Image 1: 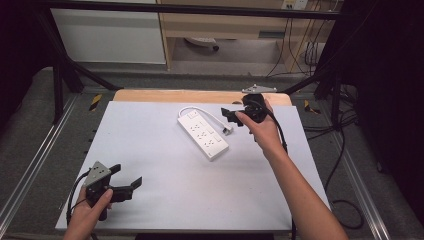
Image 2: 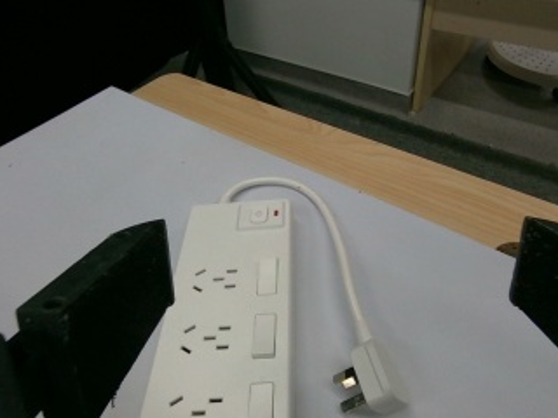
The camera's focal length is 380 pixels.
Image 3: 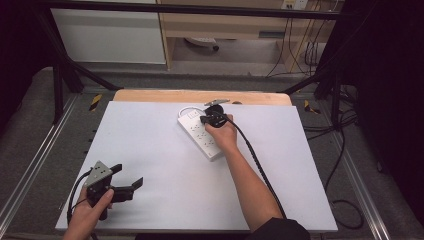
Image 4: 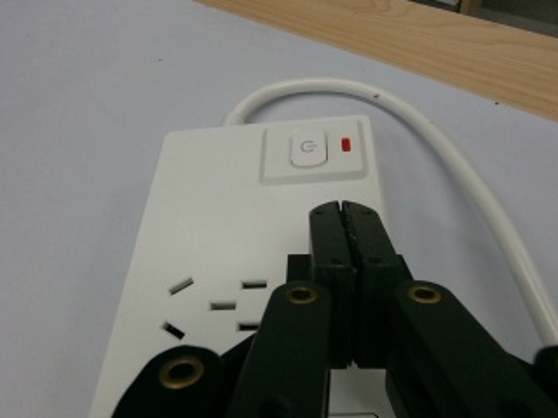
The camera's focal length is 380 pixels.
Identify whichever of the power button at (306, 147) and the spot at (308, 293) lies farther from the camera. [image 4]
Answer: The power button at (306, 147) is the farther one.
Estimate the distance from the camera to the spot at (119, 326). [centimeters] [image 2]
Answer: 7.5 centimeters from the camera.
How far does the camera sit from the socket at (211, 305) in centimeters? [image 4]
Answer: 11.5 centimeters or so.
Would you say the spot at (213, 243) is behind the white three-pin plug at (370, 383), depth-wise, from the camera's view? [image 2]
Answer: Yes
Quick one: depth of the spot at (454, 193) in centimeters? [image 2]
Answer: The spot at (454, 193) sits about 35.9 centimeters away.
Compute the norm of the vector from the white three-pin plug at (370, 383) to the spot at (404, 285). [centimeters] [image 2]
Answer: 9.3 centimeters
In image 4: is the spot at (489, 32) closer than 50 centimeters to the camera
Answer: Yes
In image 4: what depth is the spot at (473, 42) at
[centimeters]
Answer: 23.1 centimeters.
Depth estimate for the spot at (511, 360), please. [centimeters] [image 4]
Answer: Depth: 5.2 centimeters.
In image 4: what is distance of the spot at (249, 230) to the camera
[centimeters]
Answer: Estimated at 12.6 centimeters.
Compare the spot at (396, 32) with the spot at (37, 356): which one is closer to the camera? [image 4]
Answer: Closer: the spot at (37, 356)
